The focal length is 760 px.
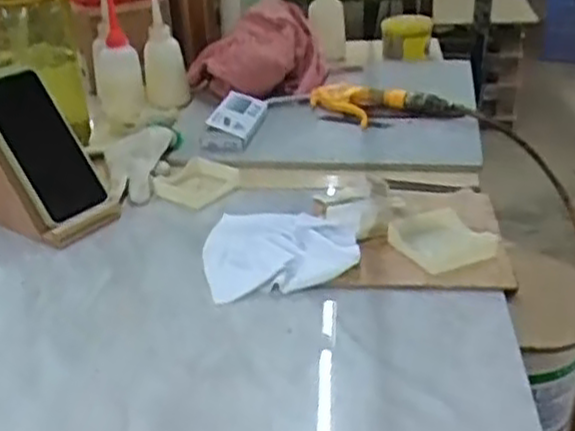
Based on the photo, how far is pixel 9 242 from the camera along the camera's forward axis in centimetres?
76.9

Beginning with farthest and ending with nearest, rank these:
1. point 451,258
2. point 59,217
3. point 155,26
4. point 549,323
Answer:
point 549,323 > point 155,26 > point 59,217 > point 451,258

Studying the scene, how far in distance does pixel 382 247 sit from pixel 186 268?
18.7 centimetres

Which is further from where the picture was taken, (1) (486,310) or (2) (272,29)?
(2) (272,29)

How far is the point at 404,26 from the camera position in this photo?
4.015 feet

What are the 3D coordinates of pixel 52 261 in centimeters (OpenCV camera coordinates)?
(-23.0, 4.5, 73.6)

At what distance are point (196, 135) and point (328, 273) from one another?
1.167 ft

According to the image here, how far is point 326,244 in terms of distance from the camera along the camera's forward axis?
71.7 centimetres

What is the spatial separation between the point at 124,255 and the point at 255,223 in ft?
0.438

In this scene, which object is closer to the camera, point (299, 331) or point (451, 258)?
point (299, 331)

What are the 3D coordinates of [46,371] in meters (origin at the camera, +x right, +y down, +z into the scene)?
(-0.190, 0.123, 0.592)

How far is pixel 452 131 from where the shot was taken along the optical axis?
98.3 cm

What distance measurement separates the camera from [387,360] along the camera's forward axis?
584 millimetres

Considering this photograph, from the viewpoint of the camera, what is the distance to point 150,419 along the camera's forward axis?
532mm

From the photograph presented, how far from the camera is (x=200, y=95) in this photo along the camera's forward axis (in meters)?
1.160

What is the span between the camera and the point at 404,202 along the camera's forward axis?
29.15 inches

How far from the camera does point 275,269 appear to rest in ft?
2.253

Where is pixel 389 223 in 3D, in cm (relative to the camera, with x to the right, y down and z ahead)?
(9.7, 0.8, 73.6)

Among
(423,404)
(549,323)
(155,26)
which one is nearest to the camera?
(423,404)

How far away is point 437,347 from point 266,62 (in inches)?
23.56

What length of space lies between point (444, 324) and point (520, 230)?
1.927 metres

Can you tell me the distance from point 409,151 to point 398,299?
15.07 inches
